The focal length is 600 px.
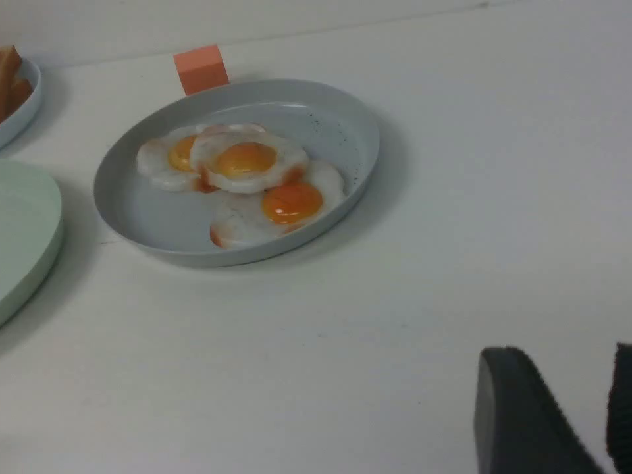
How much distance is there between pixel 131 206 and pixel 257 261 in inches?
4.08

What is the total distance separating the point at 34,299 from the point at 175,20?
1.029 feet

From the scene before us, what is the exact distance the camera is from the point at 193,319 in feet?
1.056

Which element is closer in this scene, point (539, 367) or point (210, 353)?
point (539, 367)

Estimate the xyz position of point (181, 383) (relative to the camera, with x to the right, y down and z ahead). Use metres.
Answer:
(-0.066, 0.072, 0.293)

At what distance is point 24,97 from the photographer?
52.7 centimetres

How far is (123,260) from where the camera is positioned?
0.366 metres

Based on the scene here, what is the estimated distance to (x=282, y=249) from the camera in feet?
1.126

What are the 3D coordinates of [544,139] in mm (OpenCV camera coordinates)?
(149, -64, 390)

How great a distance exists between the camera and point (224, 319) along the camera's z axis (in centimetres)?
31.9

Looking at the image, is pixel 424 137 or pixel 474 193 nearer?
pixel 474 193

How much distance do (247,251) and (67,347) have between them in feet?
0.353

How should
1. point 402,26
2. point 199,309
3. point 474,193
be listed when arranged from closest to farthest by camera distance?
point 199,309, point 474,193, point 402,26

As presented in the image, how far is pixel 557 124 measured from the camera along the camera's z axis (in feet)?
1.310

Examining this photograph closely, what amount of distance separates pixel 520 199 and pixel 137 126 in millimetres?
269

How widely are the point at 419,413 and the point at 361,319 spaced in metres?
0.060

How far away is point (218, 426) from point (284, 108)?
26.4 centimetres

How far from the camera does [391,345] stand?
0.290m

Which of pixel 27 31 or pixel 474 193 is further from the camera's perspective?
pixel 27 31

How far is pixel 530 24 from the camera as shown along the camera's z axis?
0.507 meters

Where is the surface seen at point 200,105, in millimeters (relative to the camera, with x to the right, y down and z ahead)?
(-88, -100, 460)

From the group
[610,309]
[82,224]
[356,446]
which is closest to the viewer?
[356,446]

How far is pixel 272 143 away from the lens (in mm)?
404
